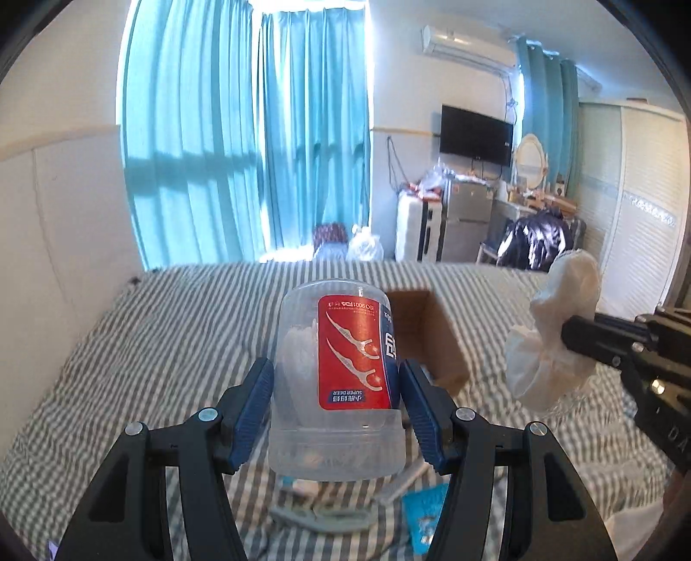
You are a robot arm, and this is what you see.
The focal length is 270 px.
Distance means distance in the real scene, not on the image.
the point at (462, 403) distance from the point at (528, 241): 1247mm
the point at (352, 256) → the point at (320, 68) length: 1666mm
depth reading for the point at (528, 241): 1146mm
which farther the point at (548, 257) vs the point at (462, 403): the point at (548, 257)
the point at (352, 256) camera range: 1721mm
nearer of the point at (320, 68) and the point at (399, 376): the point at (399, 376)
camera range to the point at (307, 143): 1979mm
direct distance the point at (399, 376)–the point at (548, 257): 1496mm
